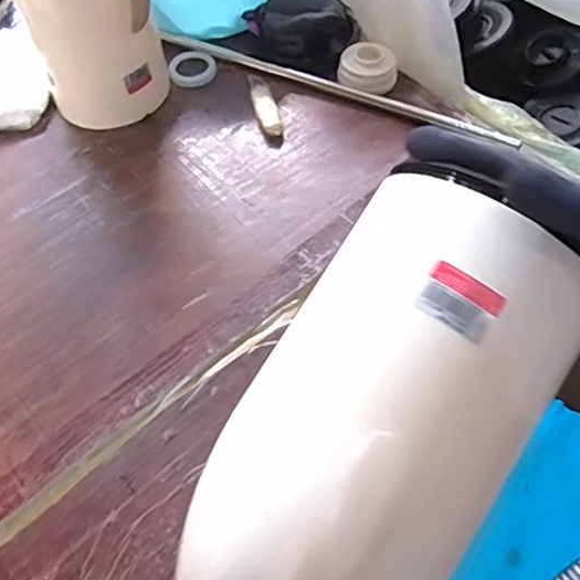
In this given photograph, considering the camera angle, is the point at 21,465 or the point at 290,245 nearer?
the point at 21,465

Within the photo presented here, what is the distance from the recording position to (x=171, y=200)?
0.616 meters

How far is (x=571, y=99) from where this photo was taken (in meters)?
0.905

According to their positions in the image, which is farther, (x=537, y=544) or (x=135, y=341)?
(x=135, y=341)

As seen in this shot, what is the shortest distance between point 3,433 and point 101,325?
111 millimetres

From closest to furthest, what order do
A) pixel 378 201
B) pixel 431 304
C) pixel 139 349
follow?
pixel 431 304 → pixel 378 201 → pixel 139 349

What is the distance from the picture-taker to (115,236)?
593 millimetres

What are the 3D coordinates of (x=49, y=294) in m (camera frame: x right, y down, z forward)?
(-0.216, 0.003, 0.559)

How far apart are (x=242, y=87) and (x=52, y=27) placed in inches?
8.29

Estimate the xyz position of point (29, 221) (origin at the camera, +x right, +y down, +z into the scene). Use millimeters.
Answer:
(-257, -69, 609)

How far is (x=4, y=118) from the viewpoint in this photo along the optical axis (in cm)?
68.0

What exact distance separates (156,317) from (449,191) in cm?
32.1

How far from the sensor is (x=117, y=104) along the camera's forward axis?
65.7cm

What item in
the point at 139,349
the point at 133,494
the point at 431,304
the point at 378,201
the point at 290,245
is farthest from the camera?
the point at 290,245

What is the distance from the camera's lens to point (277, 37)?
715 mm

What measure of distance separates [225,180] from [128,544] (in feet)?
1.135

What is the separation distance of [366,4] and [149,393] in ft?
1.601

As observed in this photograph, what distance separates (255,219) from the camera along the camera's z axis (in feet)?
1.974

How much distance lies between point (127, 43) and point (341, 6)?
250mm

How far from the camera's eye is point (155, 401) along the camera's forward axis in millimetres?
510

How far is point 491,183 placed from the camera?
0.939ft

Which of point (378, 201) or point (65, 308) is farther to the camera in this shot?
point (65, 308)

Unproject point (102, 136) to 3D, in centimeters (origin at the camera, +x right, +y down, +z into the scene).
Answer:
(-20.6, -17.0, 67.1)
